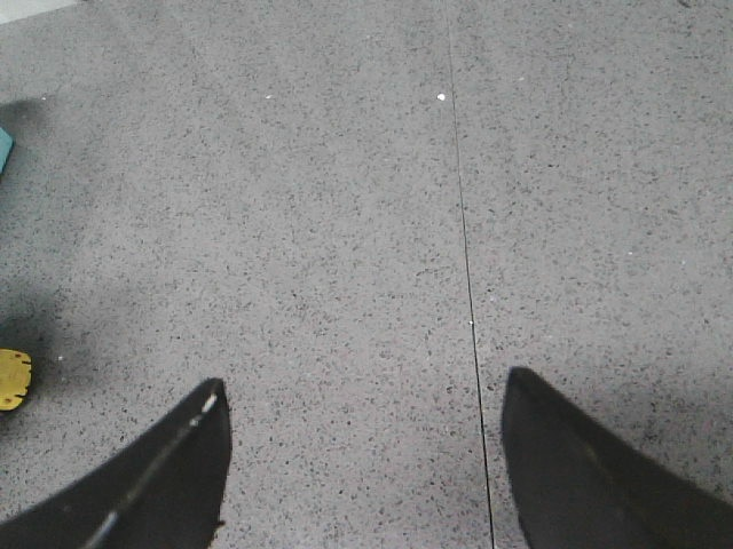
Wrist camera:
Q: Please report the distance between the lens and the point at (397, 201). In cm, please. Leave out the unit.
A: 40.2
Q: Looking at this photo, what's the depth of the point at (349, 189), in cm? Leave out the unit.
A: 41.8
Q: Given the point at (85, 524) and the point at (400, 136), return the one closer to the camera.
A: point at (85, 524)
